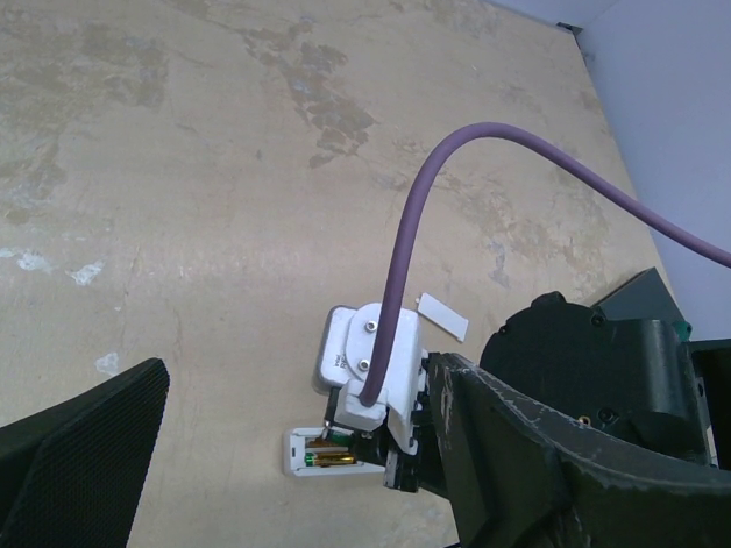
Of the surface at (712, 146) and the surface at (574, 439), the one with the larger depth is the surface at (712, 146).
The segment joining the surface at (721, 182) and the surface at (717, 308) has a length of 0.186 m.
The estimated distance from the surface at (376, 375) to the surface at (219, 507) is 0.219 m.
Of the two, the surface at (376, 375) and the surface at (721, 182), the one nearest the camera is the surface at (376, 375).
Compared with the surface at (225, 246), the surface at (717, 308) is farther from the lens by 0.345 m.
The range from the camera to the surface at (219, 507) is 0.347 m.
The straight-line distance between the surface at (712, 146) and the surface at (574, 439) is 0.859 m.
